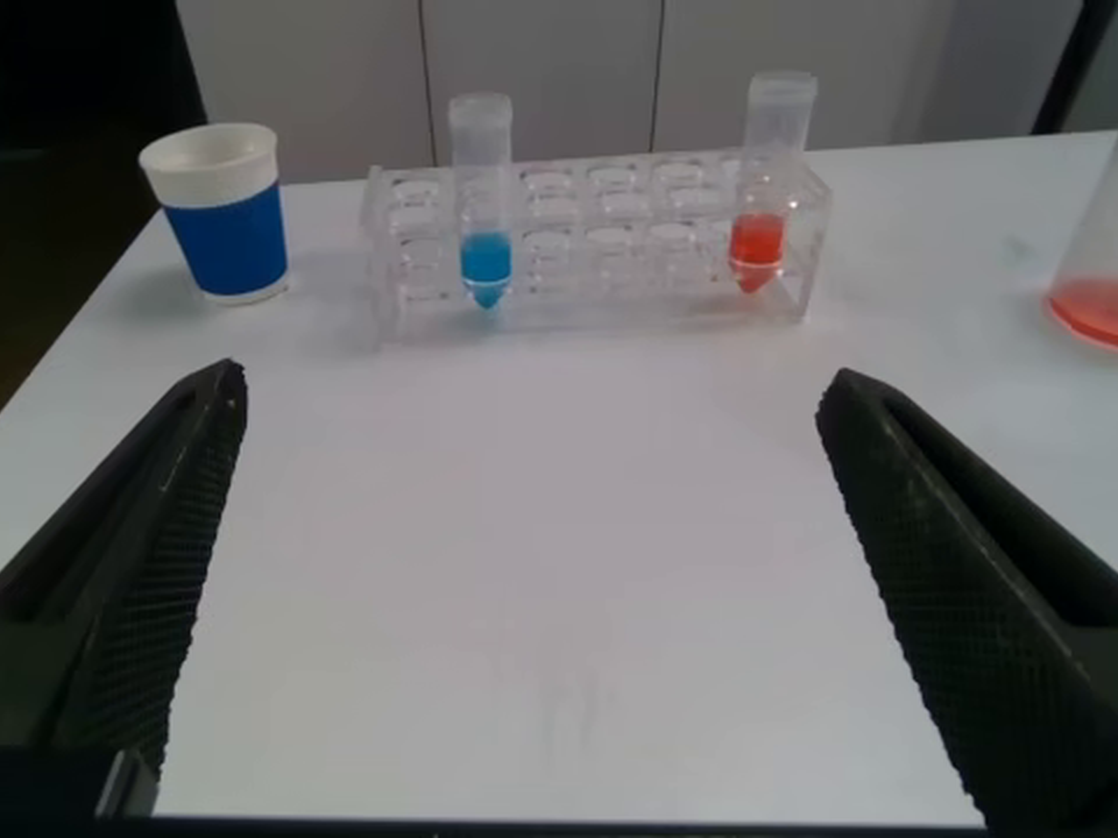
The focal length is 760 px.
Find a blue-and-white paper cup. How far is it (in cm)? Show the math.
Position in the image: (229, 229)
Edges: (206, 127), (221, 301)
Span in the image = sqrt((221 - 206)^2 + (301 - 127)^2) = 175 px
Physical span ≈ 10.8 cm
Depth = focal length * physical span / span in the image = 760 * 10.8 / 175 = 46.9 cm
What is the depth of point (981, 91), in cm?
119.5
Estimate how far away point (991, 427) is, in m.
0.338
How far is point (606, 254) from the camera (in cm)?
40.1
